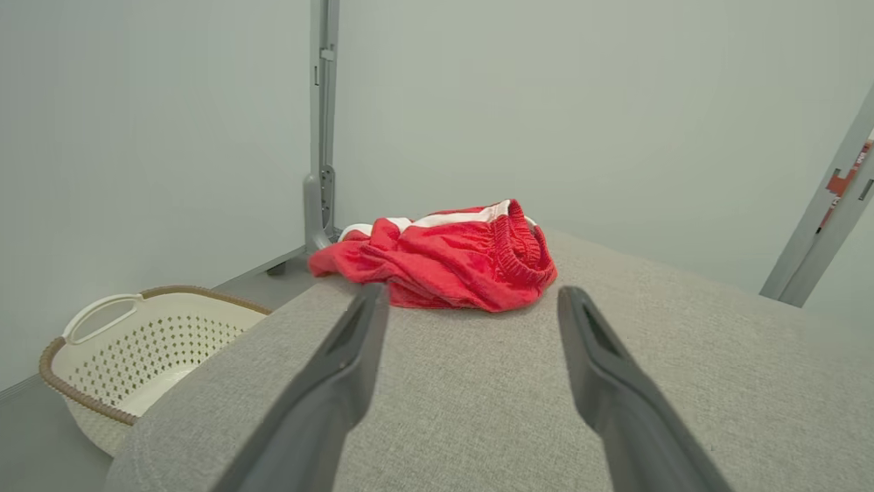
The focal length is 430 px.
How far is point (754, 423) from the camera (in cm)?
29.0
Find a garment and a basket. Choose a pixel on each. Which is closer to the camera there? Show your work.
Garment: at (447, 256), depth ~ 36.1 cm
Basket: at (149, 360), depth ~ 66.0 cm
Compare the depths: 36.1 < 66.0
Closer: garment
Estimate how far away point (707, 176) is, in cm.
74.0
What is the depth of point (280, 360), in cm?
29.7
